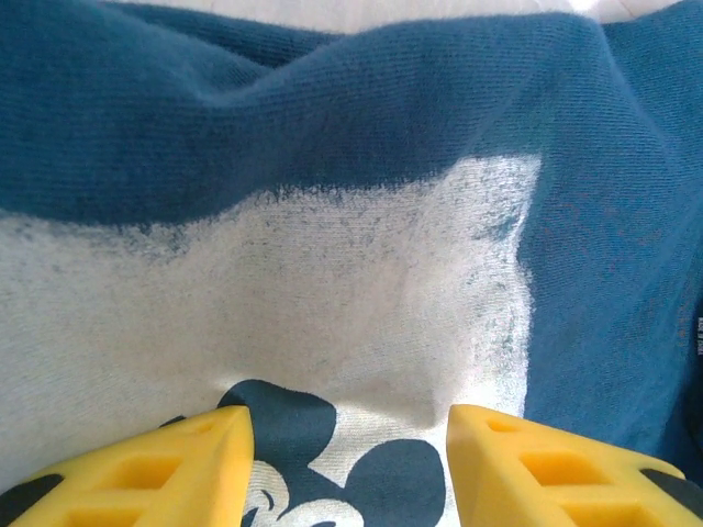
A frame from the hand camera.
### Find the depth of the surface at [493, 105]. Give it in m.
0.078

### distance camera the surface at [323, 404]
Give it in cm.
9.2

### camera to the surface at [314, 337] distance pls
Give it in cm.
8.4

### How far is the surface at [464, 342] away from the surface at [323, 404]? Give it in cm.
3.5

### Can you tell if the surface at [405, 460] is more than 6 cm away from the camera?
Yes

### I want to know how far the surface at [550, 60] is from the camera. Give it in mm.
83

